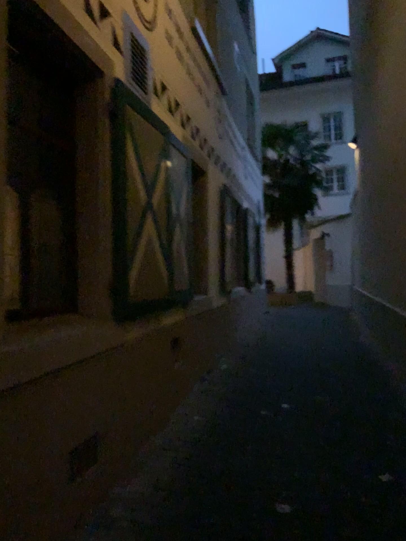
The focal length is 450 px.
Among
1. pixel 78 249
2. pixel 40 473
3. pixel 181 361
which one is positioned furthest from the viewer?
pixel 181 361

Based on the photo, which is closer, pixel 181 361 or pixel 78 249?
pixel 78 249

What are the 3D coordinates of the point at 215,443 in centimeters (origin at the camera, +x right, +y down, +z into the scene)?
(10, 129, 327)

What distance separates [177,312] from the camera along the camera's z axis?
422 centimetres

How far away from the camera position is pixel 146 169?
326cm

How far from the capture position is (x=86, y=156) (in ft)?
9.14

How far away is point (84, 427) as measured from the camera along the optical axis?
7.94 feet

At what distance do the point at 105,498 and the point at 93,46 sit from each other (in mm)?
2594

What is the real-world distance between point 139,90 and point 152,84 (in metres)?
0.59

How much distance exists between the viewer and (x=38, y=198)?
252cm

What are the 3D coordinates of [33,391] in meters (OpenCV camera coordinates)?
(-0.73, 0.55, 1.98)

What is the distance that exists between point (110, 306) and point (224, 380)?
2.45m

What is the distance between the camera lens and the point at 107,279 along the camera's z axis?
2.78m

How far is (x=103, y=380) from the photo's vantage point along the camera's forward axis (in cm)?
267

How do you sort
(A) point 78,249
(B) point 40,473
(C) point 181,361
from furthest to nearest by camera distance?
(C) point 181,361, (A) point 78,249, (B) point 40,473

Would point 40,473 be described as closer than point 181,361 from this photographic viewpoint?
Yes

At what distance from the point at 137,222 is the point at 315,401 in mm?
2430

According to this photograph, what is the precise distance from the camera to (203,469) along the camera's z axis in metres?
2.88

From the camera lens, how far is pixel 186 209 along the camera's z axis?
4.37 metres

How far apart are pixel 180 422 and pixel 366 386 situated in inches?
79.9

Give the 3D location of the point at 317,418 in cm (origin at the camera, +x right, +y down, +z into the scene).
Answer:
(96, 128, 378)

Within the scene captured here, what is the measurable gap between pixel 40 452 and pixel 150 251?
1627 mm
